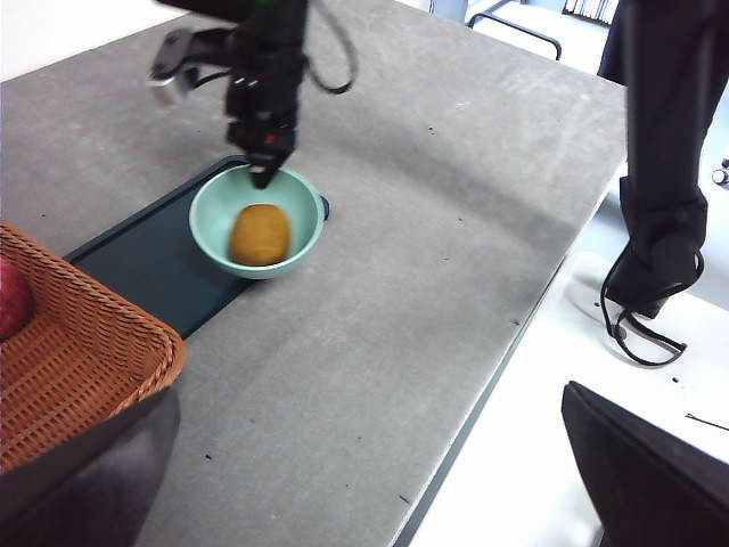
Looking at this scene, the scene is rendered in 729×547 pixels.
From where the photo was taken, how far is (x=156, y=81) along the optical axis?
452mm

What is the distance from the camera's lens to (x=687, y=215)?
0.462 meters

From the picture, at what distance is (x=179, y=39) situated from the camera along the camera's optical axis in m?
0.457

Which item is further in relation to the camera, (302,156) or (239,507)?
(302,156)

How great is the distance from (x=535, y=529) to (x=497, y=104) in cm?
65.2

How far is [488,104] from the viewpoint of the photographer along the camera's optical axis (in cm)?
84.2

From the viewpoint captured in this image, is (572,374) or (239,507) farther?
(572,374)

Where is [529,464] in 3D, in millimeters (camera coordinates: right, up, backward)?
(133, -162, -442)

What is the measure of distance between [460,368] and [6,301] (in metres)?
0.396

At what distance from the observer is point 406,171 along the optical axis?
700 millimetres

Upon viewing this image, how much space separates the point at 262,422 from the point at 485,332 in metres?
0.236

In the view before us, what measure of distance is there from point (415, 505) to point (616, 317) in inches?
11.81

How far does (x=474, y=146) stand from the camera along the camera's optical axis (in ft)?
2.484

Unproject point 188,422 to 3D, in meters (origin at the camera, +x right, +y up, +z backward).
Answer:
(-0.153, -0.123, -0.432)

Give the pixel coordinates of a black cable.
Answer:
[645, 336]

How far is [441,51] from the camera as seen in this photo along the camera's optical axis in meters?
0.955

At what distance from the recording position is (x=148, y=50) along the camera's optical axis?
2.777 ft
